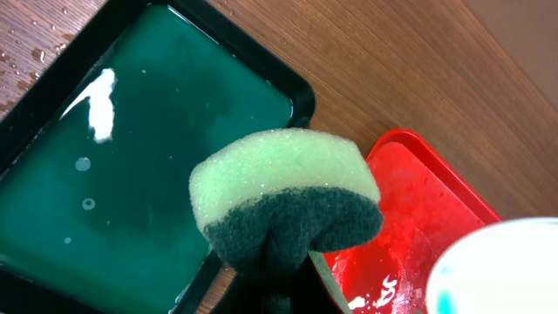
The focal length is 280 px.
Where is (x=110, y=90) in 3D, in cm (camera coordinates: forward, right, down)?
(24.4, -14.8, -5.9)

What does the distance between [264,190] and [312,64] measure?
0.886 ft

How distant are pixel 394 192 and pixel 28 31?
1.273 feet

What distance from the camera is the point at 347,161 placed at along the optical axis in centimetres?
8.5

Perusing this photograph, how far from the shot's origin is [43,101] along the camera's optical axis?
0.692 ft

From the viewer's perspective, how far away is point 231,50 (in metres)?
0.28

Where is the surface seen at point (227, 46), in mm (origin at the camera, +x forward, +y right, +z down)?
(274, -51, -108)

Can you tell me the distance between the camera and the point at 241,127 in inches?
11.05

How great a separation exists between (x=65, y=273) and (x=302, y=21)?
328 millimetres

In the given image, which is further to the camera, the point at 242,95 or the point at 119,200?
the point at 242,95

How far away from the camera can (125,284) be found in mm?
242

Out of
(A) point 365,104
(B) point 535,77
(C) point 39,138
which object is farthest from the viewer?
(B) point 535,77

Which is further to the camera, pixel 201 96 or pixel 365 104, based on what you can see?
pixel 365 104

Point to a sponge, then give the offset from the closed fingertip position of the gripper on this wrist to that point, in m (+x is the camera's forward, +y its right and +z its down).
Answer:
(279, 187), offset (-0.021, 0.001, -0.026)

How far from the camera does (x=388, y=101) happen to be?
34.7cm

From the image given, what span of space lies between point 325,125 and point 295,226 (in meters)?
0.25

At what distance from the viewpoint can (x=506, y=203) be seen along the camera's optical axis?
0.41 metres

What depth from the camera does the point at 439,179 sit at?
0.36 metres
